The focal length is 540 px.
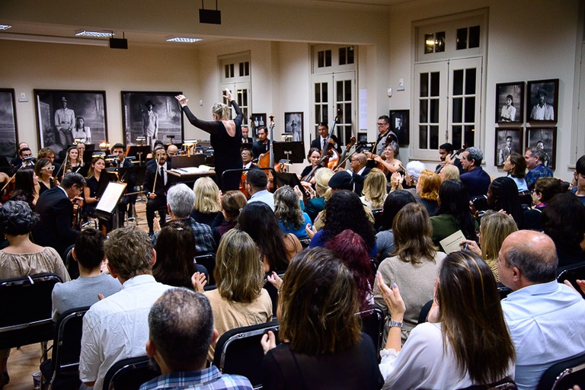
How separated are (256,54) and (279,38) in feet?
13.4

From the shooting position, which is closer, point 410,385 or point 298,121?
point 410,385

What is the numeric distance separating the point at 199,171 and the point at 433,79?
15.9 ft

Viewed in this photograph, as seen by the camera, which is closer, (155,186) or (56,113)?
(155,186)

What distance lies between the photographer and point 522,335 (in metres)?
2.07

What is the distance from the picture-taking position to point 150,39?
48.6ft

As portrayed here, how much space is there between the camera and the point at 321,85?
39.4 ft

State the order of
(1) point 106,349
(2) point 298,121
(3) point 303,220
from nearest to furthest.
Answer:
(1) point 106,349 → (3) point 303,220 → (2) point 298,121

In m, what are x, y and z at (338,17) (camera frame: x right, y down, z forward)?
(0.86, -3.31, 9.98)

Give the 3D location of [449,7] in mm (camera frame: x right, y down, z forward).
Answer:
(2710, -3222, 9242)

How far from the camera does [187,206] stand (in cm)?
413

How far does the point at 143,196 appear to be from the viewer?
12.6 m

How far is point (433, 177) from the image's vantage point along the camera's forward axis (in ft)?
15.7

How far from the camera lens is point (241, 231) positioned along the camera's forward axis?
2.71m

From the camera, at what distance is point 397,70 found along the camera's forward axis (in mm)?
10359

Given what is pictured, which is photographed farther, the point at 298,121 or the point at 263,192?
the point at 298,121

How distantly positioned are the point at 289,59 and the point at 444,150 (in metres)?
5.44

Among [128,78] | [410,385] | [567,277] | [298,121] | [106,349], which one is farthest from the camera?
[128,78]

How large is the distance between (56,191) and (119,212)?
3.25m

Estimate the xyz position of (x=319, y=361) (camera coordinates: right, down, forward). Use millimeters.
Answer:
(83, 514, 1655)

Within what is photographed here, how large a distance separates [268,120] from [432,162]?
470cm

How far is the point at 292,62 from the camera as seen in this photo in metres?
12.7

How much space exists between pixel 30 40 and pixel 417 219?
12216 mm
